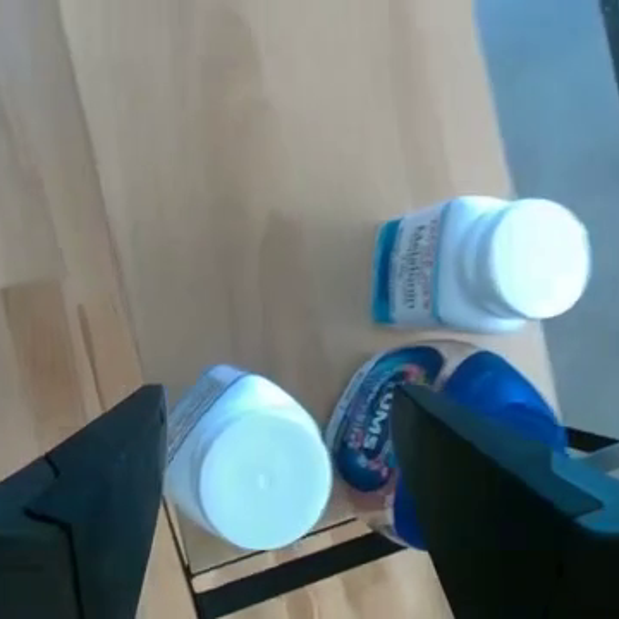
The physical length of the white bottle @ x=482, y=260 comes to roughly 3.2 inches.
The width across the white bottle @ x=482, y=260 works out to 1.9 inches.
